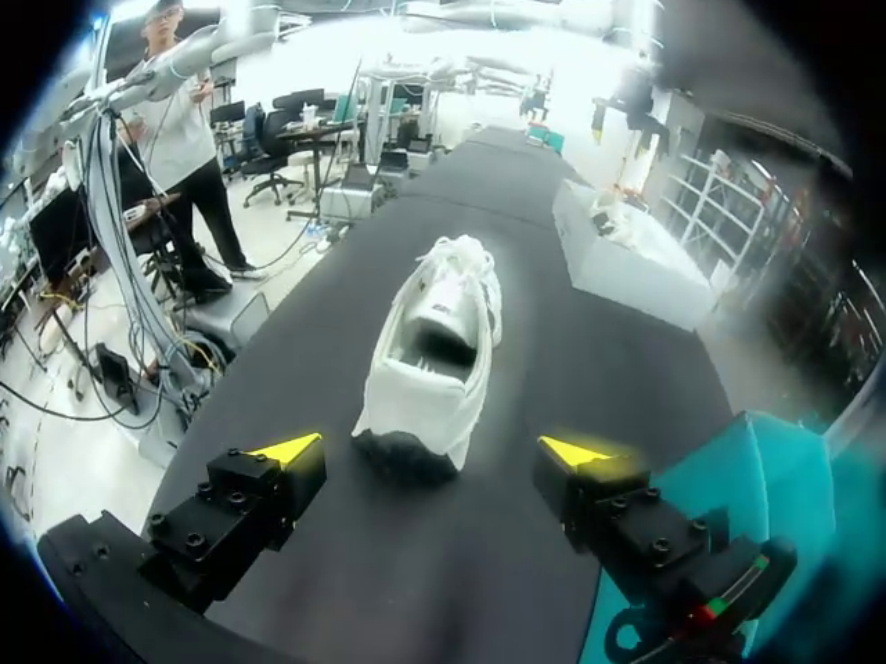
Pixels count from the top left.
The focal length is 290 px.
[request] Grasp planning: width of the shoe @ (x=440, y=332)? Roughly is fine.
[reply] It's about 3in across.
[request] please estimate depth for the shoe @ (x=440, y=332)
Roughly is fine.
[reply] Approximately 9in.
